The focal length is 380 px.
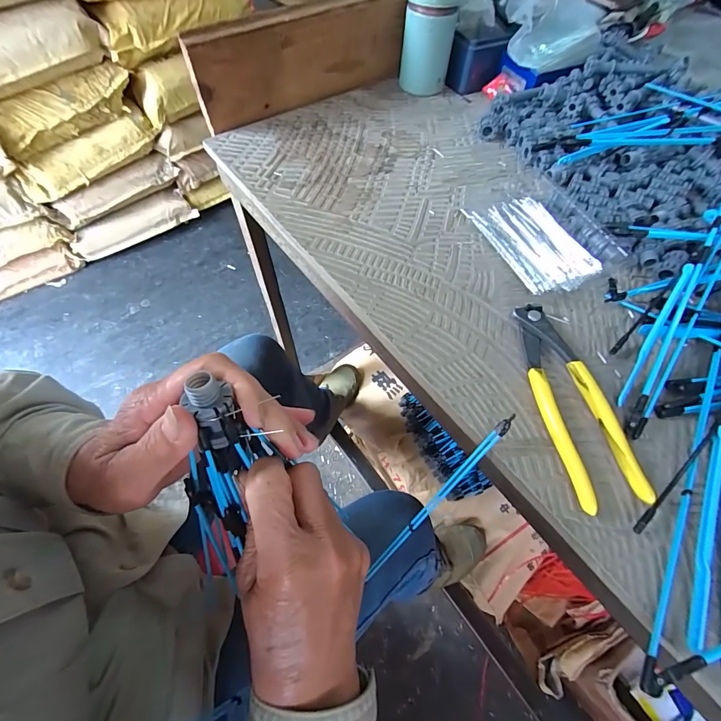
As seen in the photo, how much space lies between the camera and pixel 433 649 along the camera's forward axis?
0.804 m

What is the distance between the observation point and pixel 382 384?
92.5cm

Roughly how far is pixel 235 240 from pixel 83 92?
560mm

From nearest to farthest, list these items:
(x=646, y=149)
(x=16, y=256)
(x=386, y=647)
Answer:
(x=646, y=149) < (x=386, y=647) < (x=16, y=256)

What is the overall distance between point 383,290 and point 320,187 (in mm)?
162

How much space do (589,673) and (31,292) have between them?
1768 mm

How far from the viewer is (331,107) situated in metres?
0.501

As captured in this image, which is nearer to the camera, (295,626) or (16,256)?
(295,626)

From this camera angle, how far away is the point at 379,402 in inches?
35.50

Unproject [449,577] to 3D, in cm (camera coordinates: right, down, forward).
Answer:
(17.2, 42.0, 73.2)

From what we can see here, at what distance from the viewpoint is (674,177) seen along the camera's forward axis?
413 millimetres

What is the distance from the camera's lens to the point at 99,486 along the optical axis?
185mm

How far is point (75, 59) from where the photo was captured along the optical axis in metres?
0.968

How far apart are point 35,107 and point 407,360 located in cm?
132.0

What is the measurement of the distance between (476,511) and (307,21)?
0.850 metres

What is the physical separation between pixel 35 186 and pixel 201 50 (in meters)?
1.051

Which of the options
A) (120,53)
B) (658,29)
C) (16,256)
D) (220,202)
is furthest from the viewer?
(220,202)

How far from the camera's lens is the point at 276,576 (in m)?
0.172

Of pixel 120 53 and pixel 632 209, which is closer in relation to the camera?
pixel 632 209

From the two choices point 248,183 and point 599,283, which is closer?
point 599,283

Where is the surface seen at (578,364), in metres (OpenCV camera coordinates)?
(0.170, 0.003, 0.295)

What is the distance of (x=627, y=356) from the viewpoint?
31.6 centimetres

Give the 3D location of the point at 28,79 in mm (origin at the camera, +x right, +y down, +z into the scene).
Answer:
(-840, -709, 957)
